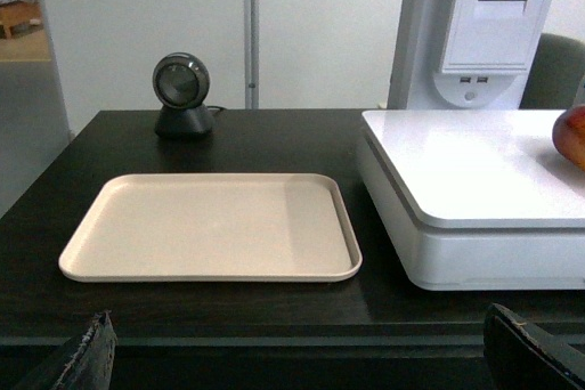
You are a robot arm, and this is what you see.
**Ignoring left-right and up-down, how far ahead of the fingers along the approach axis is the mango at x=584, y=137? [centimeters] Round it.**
Approximately 32 cm.

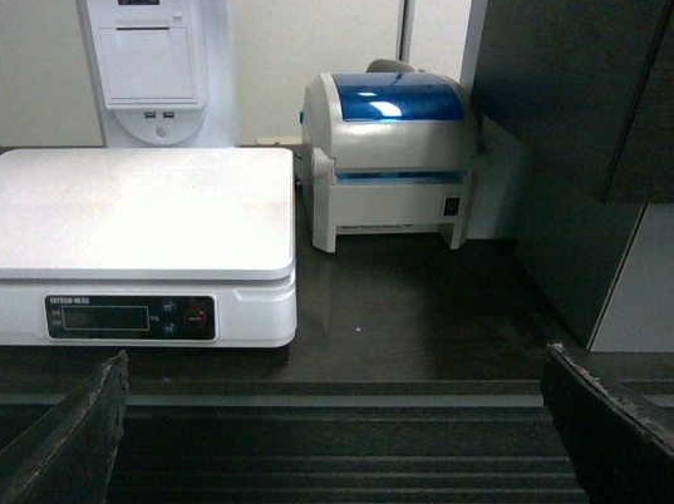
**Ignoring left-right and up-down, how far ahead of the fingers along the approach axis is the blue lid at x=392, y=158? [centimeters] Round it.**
Approximately 42 cm.

